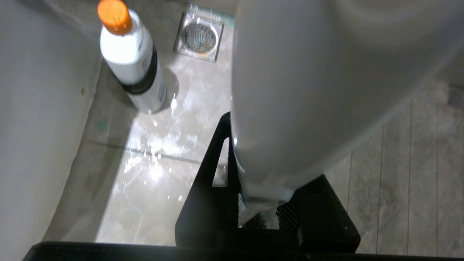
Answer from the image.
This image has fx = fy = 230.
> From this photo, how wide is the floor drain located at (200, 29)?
Maybe 9.8 centimetres.
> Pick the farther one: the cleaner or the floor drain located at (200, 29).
The floor drain.
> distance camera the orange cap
Roughly 23.8 centimetres.
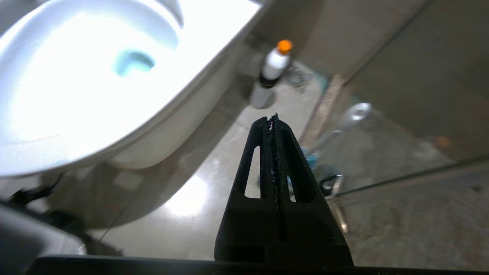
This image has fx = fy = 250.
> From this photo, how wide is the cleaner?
Maybe 5.5 centimetres.
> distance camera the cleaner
Roughly 63.9 centimetres.
